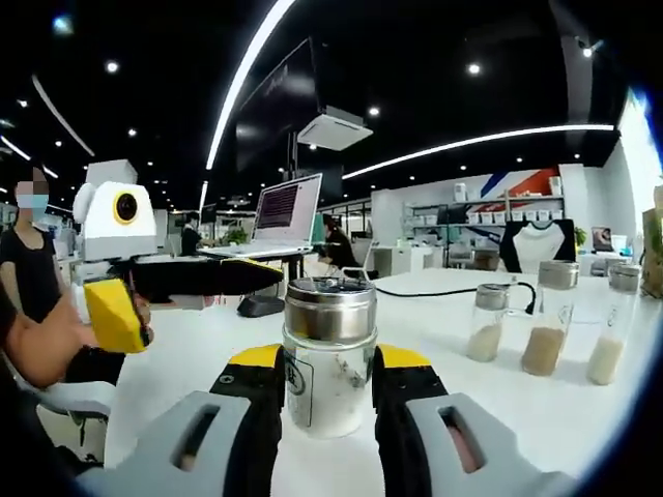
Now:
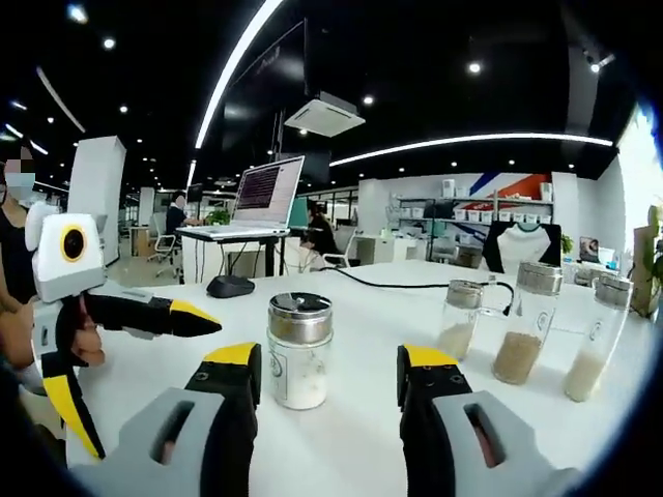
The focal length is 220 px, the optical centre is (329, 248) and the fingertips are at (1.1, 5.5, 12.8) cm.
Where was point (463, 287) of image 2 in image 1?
[490, 290]
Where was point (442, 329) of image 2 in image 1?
[472, 332]
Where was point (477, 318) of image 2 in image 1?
[503, 318]
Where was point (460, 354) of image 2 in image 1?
[491, 353]
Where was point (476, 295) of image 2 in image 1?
[502, 296]
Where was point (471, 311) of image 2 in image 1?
[498, 312]
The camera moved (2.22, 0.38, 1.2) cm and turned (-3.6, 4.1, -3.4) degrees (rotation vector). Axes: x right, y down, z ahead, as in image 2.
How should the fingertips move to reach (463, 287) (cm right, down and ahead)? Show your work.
Match in image 1: (490, 290)
Lens distortion: too large to triangulate
Estimated depth ~ 19.6 cm
Right of the camera ~ 14.0 cm
Down from the camera ~ 4.1 cm
From the fingertips = (right, down, depth) - fingertips = (14.0, 4.1, 19.6) - (1.1, 5.5, 12.8) = (12.9, -1.4, 6.8) cm
Between the fingers? no
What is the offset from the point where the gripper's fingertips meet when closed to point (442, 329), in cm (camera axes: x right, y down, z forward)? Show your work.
Match in image 1: (472, 332)
Lens distortion: too large to triangulate
Estimated depth ~ 21.0 cm
Right of the camera ~ 12.7 cm
Down from the camera ~ 9.1 cm
From the fingertips = (right, down, depth) - fingertips = (12.7, 9.1, 21.0) - (1.1, 5.5, 12.8) = (11.6, 3.6, 8.2) cm
Between the fingers? no
